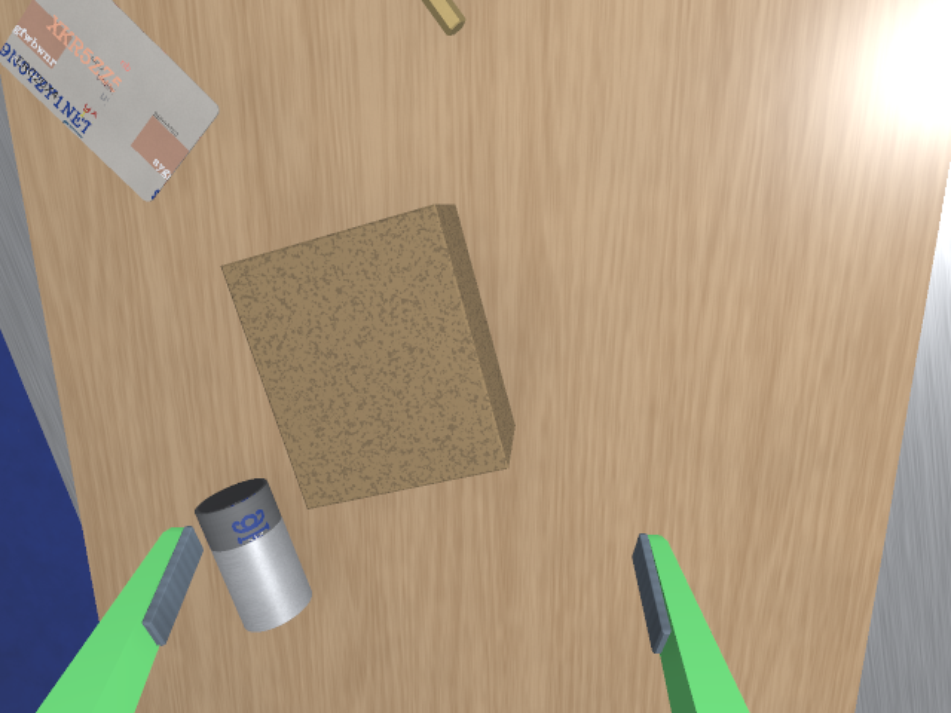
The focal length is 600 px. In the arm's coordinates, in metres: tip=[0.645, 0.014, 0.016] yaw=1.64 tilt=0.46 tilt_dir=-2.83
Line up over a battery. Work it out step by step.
Battery: pixel (254, 554)
Going straight down, the gripper lands at: (479, 382)
Offset right in the picture ≈ -0.100 m
Offset up in the picture ≈ -0.089 m
Picture right, in the arm's axes = (cos(yaw), sin(yaw)) = (cos(1.64), sin(1.64)) = (-0.069, 0.998)
Picture up, in the arm's axes = (-sin(yaw), cos(yaw)) = (-0.998, -0.069)
Move = offset right × picture right + offset up × picture up = -0.100 × (-0.069, 0.998) + (-0.089) × (-0.998, -0.069) = (0.096, -0.094) m
New position = tip + move = (0.645, 0.014) + (0.096, -0.094) = (0.741, -0.080) m
Length of the move = √(0.096² + (-0.094)²) = 0.134 m
Lined up before the move (within 0.02 m)? 0.134 ≥ 0.02, so no
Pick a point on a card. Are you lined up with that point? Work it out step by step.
Card: pixel (110, 88)
Going straight down, the gripper lands at: (479, 382)
Offset right in the picture ≈ -0.164 m
Offset up in the picture ≈ 0.107 m
Picture right, in the arm's axes = (cos(yaw), sin(yaw)) = (cos(1.64), sin(1.64)) = (-0.069, 0.998)
Picture up, in the arm's axes = (-sin(yaw), cos(yaw)) = (-0.998, -0.069)
Move = offset right × picture right + offset up × picture up = -0.164 × (-0.069, 0.998) + 0.107 × (-0.998, -0.069) = (-0.095, -0.171) m
New position = tip + move = (0.645, 0.014) + (-0.095, -0.171) = (0.550, -0.157) m
Length of the move = √((-0.095)² + (-0.171)²) = 0.196 m
Lined up (within 0.02 m)? 0.196 ≥ 0.02, so no
